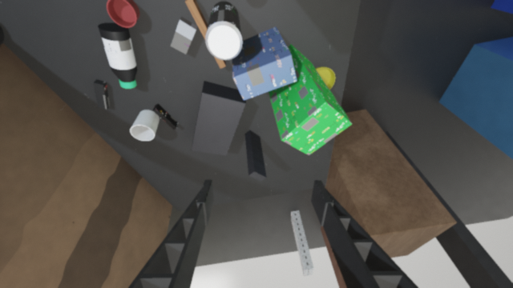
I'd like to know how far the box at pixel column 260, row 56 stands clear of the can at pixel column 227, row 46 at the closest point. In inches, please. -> around 0.9 in
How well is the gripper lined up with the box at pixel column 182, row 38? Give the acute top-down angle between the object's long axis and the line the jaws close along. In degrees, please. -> around 58 degrees
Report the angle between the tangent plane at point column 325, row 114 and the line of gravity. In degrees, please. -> around 90 degrees
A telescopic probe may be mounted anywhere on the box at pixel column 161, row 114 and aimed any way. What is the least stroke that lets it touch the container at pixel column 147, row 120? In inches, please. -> around 0.6 in
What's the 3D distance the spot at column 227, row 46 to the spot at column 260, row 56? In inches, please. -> around 2.6 in
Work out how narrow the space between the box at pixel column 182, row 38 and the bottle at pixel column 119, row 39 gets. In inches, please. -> around 2.8 in
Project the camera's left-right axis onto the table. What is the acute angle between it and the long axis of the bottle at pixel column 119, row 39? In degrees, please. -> around 78 degrees
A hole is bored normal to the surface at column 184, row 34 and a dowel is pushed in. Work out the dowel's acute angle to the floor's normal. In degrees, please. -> around 0 degrees
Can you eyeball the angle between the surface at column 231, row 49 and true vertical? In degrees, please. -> around 90 degrees
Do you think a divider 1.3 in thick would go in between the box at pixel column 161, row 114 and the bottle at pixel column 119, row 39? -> yes
